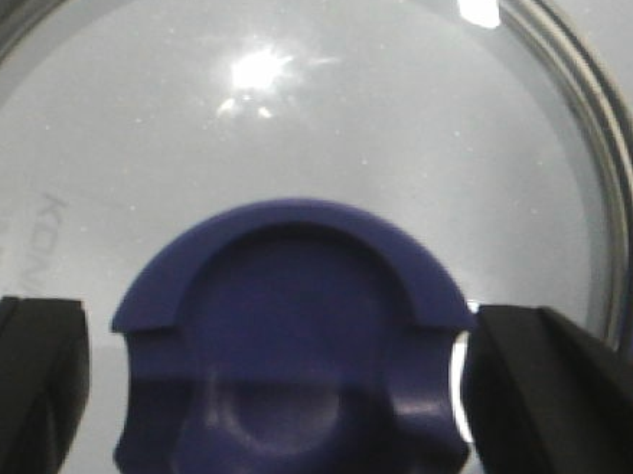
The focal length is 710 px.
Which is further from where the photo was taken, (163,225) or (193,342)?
(163,225)

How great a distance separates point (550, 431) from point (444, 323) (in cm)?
2.7

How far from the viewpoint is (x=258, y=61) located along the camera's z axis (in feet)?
0.509

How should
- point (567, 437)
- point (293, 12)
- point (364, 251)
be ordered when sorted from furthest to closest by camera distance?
point (293, 12)
point (364, 251)
point (567, 437)

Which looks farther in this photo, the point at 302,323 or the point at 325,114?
the point at 325,114

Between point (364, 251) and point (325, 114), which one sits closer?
point (364, 251)

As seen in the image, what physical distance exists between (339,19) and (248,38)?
0.020m

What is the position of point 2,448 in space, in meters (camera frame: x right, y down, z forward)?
(-0.034, 0.023, 0.077)

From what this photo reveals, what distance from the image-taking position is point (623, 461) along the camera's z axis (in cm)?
8.4

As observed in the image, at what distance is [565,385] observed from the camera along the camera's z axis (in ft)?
0.312

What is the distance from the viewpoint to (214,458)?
11.7 centimetres

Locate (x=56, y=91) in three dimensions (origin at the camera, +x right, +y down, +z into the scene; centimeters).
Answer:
(-5.7, -3.2, 15.2)

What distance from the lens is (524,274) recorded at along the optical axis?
17.3 centimetres

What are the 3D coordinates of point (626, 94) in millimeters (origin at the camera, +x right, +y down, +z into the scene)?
(71, -33, 166)

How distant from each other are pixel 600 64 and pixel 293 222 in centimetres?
9.2

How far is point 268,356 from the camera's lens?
118mm

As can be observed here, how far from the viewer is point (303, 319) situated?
0.117 metres

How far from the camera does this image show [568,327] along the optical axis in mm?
103

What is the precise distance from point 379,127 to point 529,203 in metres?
0.040

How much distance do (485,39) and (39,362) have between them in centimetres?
11.6

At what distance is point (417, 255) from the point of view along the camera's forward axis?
107 mm

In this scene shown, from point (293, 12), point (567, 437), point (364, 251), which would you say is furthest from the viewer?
point (293, 12)
